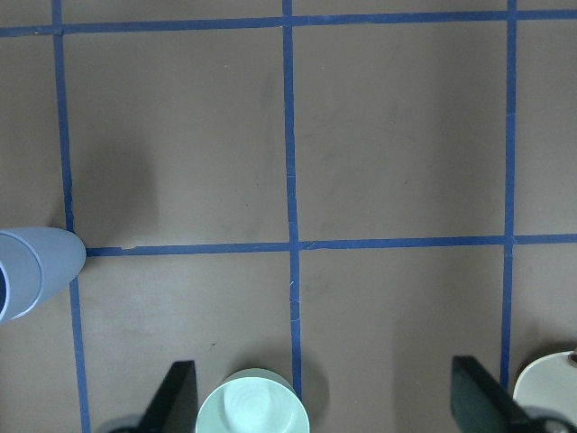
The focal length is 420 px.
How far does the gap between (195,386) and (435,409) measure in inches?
16.58

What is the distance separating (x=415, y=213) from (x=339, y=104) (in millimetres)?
144

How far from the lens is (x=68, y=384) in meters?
0.475

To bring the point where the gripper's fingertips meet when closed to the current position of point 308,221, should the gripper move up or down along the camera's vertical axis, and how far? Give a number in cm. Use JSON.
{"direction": "up", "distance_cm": 5.2}

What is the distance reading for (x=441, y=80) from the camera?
0.441 meters

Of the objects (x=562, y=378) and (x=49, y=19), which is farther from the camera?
(x=562, y=378)

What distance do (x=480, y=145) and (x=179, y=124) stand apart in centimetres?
32.4

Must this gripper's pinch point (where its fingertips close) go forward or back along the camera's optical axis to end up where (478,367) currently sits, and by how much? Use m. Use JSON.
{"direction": "back", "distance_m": 0.025}

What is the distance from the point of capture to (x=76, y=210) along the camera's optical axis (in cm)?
45.6

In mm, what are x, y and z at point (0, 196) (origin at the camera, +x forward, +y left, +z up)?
(454, 322, 19)

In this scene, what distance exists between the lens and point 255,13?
434mm

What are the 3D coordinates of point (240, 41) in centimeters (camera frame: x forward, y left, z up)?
(43.7, 5.6, 18.0)

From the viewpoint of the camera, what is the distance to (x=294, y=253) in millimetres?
460

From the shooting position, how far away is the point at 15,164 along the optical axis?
45.0 centimetres

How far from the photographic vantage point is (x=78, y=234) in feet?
1.505

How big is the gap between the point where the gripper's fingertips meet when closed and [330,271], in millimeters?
304

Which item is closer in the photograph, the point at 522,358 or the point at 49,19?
the point at 49,19

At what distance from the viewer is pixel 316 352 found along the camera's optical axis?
1.547 feet

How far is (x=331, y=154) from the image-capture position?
1.474 ft

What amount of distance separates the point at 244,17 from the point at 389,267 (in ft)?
1.012

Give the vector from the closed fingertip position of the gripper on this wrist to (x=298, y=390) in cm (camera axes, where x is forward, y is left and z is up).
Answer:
(31.7, 0.5, -14.2)

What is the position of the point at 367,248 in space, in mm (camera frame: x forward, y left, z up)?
(460, -81, -38)

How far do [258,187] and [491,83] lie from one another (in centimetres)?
27.2

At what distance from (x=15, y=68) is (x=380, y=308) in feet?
1.550
